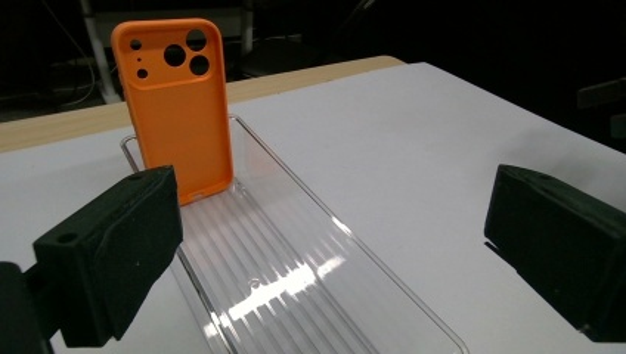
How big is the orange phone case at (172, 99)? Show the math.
Real size ≈ 15.6 cm
Opposite edges: (165, 19), (181, 204)
Apparent size = √((181 - 165)² + (204 - 19)²) = 186 px
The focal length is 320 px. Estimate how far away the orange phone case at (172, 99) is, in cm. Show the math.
Distance = focal length × real size / apparent size = 320 × 15.6 / 186 = 26.8 cm
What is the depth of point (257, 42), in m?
2.242
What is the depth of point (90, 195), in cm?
29.3
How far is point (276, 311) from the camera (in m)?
0.235
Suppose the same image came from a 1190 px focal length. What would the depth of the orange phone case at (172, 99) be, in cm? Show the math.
Distance = focal length × real size / apparent size = 1190 × 15.6 / 186 = 99.8 cm
